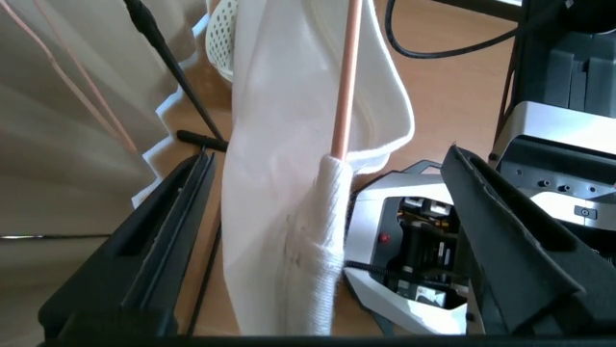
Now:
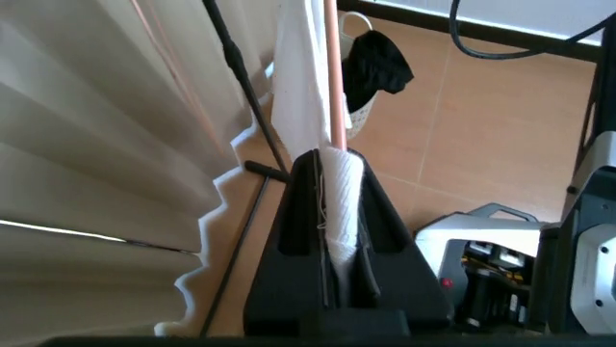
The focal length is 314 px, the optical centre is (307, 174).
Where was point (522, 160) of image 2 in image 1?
[448, 116]
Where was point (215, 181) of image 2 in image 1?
[144, 155]
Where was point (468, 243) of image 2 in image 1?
[403, 199]
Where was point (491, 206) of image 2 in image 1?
[422, 163]
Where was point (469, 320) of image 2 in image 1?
[404, 268]
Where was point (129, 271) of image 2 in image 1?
[51, 267]
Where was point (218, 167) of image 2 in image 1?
[145, 140]
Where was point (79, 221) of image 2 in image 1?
out of view
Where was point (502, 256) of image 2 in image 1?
[432, 208]
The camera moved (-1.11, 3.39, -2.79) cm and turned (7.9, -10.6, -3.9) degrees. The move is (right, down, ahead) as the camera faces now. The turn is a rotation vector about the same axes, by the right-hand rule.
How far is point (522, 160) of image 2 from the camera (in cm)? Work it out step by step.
Match in image 1: (448, 116)
Lens distortion: small
With the camera's turn undone = (448, 116) rotated by (-7.9, 10.6, 3.9) degrees = (525, 169)
Disparity in y = 169 − 160 = 9 px, too small to triangulate
Depth ≈ 128.1 cm
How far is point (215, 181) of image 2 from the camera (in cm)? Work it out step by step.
Match in image 1: (144, 155)
Lens distortion: small
With the camera's turn undone = (144, 155) rotated by (-7.9, 10.6, 3.9) degrees = (212, 190)
Disparity in y = 190 − 181 = 9 px, too small to triangulate
Depth ≈ 135.2 cm
